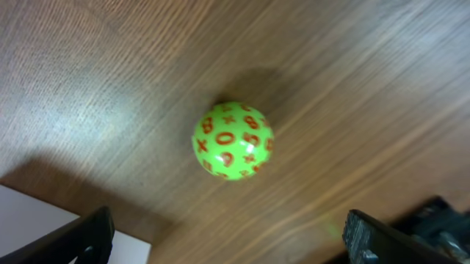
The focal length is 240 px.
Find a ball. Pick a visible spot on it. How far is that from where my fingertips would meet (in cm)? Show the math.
Where the fingertips would meet: at (232, 218), depth: about 9.5 cm
Ball: at (233, 136), depth: about 17.2 cm
Forward = object depth - fingertip depth = 17.2 - 9.5 = 7.7 cm
Right of the fingertips: about 0.1 cm
Down from the fingertips: about -3.1 cm
Distance = sqrt(forward^2 + right^2 + down^2) = sqrt(7.7^2 + 0.1^2 + (-3.1)^2) = 8.3 cm
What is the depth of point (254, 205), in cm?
29.1
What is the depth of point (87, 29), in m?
0.186
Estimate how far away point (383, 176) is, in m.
0.277
